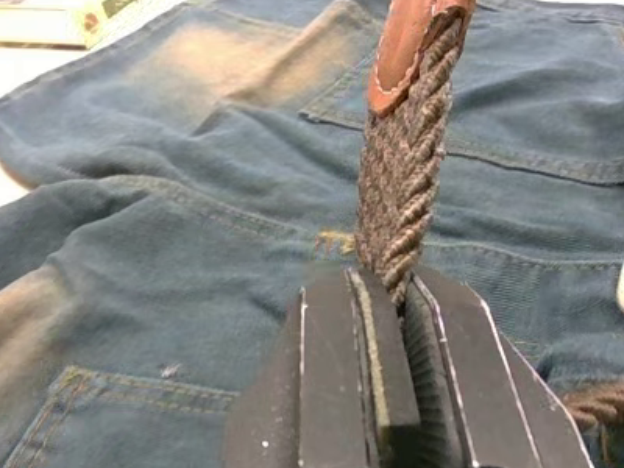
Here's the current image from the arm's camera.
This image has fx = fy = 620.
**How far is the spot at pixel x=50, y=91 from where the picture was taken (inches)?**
Depth: 17.4 in.

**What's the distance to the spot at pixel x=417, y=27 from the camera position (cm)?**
The camera is 9.4 cm from the spot at pixel x=417, y=27.

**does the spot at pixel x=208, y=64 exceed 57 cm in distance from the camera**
No.

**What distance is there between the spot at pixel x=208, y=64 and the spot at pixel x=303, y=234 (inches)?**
approx 8.3 in

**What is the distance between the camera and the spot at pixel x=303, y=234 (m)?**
Somewhere near 0.264 m.

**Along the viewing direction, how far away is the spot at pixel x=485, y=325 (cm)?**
Roughly 7.2 cm from the viewpoint.

